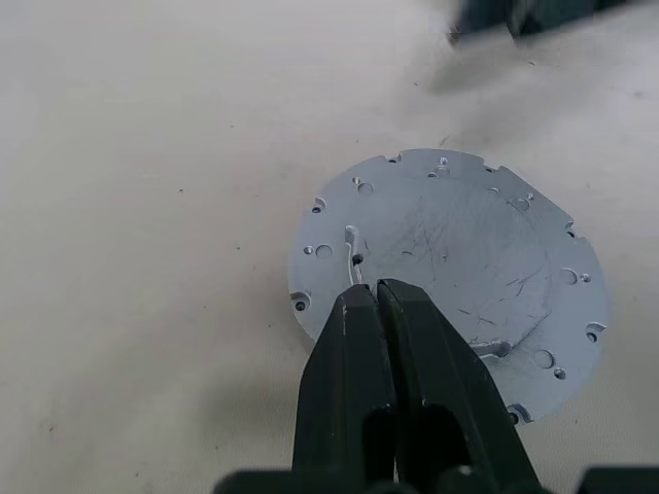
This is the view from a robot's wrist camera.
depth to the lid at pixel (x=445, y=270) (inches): 4.6
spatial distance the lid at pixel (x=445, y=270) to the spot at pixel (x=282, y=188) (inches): 2.9
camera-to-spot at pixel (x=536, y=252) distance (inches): 4.7
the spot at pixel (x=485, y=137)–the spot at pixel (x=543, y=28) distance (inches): 1.8
